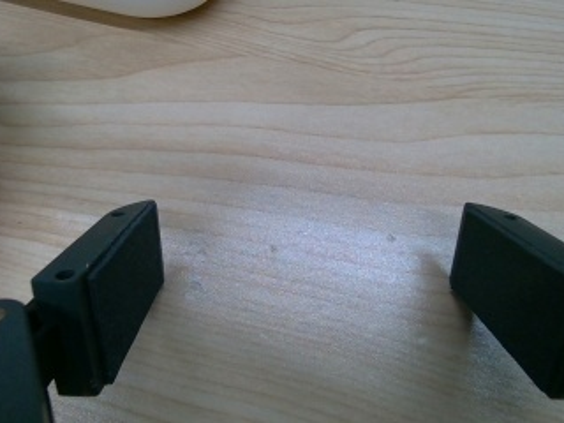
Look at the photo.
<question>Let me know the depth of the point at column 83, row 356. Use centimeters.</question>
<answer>approx. 5.8 centimeters</answer>
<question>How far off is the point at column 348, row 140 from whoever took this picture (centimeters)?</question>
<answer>approx. 12.2 centimeters</answer>
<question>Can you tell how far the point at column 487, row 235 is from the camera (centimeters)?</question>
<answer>approx. 7.8 centimeters</answer>
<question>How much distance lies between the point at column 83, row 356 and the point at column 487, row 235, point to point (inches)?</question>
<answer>approx. 3.0 inches</answer>
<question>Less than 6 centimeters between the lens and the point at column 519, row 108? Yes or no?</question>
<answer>no</answer>
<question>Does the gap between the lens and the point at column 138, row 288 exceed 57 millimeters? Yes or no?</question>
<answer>yes</answer>
